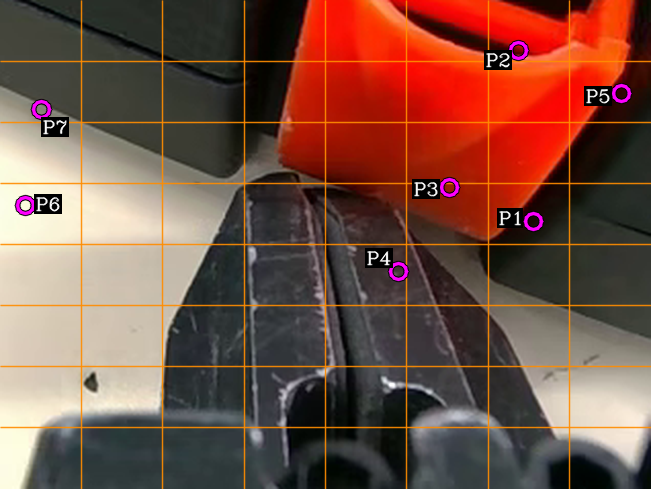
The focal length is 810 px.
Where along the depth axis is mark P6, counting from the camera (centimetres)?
10.4

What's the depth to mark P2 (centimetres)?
7.1

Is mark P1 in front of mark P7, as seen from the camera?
yes

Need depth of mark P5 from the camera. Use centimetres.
7.0

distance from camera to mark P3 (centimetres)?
8.0

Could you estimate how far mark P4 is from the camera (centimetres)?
7.2

